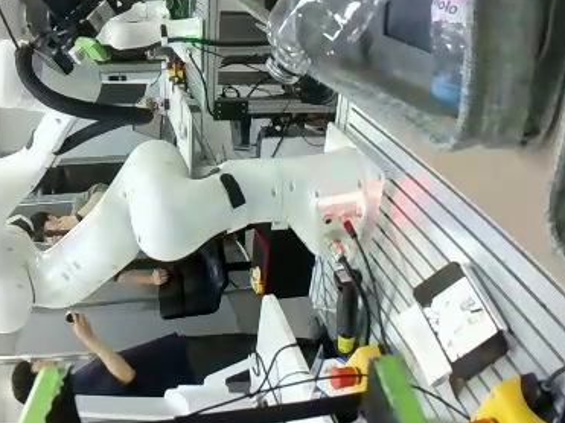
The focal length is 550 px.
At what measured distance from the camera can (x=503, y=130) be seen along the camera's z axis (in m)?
0.326

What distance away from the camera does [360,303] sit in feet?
3.088

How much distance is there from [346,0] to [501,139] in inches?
10.09

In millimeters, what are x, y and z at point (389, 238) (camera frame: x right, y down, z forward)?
(170, 42, 856)

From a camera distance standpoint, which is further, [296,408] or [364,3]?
[296,408]

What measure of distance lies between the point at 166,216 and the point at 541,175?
1.844ft

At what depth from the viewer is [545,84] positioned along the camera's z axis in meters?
0.328

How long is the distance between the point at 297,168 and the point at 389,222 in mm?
179

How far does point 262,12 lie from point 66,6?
0.347m

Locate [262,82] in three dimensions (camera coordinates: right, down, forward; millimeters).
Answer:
(-86, -605, 2518)

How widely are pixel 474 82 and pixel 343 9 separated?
261 millimetres

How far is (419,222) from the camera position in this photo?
2.541ft

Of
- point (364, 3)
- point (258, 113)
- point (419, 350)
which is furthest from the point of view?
point (258, 113)

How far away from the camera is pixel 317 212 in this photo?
91.5 centimetres

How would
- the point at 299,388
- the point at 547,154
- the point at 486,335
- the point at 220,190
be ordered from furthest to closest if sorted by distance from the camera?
the point at 299,388
the point at 220,190
the point at 486,335
the point at 547,154

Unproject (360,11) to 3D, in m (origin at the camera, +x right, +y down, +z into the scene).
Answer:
(0.082, -0.202, 0.526)

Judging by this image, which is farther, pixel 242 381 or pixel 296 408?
pixel 242 381

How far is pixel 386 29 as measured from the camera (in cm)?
53.2

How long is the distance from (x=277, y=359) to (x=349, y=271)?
0.973 ft

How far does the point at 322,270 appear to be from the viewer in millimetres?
1098

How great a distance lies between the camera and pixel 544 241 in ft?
1.208

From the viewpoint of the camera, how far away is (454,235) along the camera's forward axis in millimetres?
695
